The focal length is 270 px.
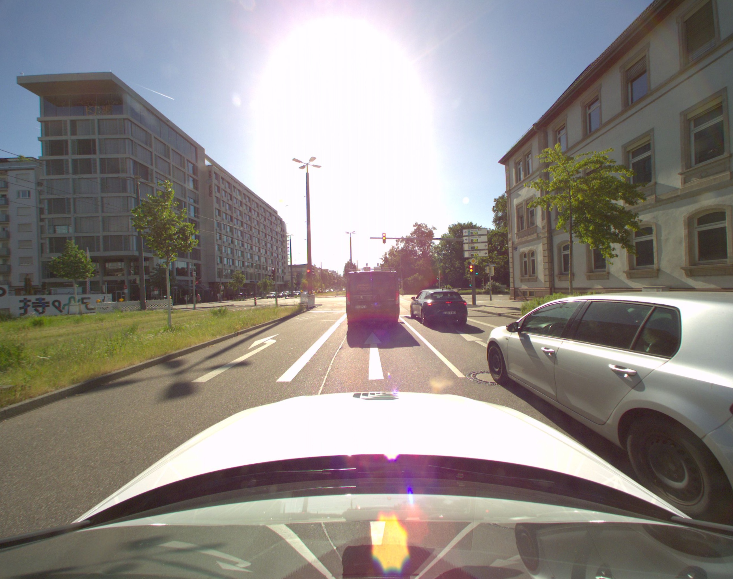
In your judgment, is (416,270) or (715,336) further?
(416,270)

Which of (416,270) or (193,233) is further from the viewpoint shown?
(416,270)

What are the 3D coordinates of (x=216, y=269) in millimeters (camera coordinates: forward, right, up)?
(63807, -36142, 4157)

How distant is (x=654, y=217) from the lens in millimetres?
11743

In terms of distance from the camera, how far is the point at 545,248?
18730 mm

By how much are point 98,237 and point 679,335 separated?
62.7 m

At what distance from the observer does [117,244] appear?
145ft

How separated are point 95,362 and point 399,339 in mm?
6725

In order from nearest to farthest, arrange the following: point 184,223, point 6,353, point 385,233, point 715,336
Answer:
1. point 715,336
2. point 6,353
3. point 184,223
4. point 385,233

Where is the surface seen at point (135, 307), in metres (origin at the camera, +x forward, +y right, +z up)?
(25.51, -22.01, -1.81)

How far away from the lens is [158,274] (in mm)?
44727

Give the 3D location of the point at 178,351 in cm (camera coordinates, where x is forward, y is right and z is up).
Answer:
(638, -450, -146)

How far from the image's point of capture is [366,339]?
8305 mm

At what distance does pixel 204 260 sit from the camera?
6283cm

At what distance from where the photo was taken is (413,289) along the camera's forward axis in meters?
57.9

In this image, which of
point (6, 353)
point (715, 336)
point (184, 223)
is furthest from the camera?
point (184, 223)

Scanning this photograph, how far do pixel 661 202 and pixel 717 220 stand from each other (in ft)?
6.53

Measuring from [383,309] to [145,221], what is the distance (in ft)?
31.4

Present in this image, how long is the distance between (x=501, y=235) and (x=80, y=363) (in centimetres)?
4616

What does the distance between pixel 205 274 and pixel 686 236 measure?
72390 mm

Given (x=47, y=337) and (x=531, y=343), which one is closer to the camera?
(x=531, y=343)

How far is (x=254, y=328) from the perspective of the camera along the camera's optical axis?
10.5m

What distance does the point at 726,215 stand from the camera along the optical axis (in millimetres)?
9385
